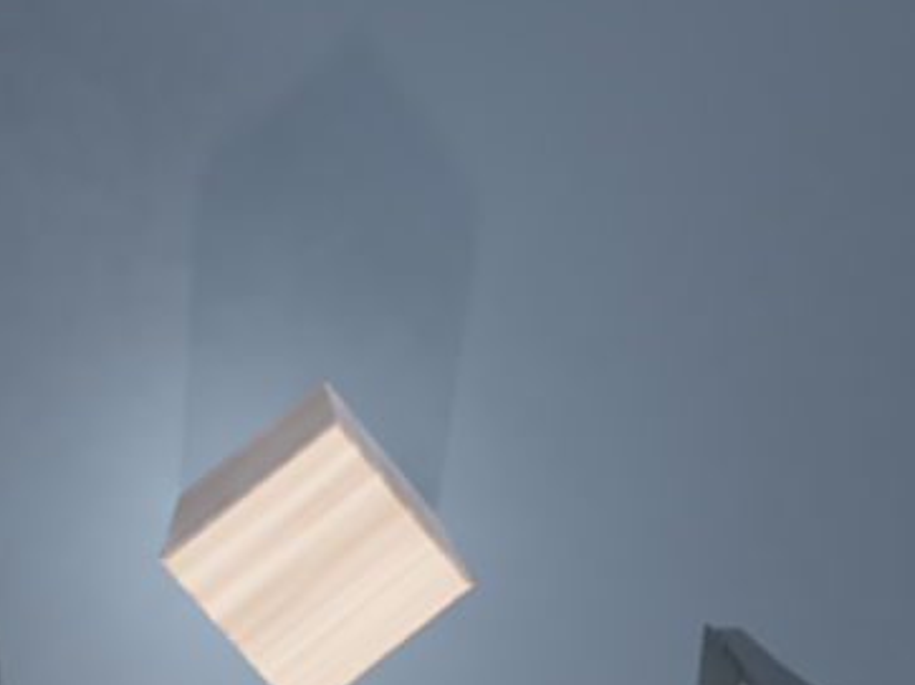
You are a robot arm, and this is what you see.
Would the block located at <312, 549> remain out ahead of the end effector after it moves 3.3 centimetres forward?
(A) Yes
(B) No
(A) Yes
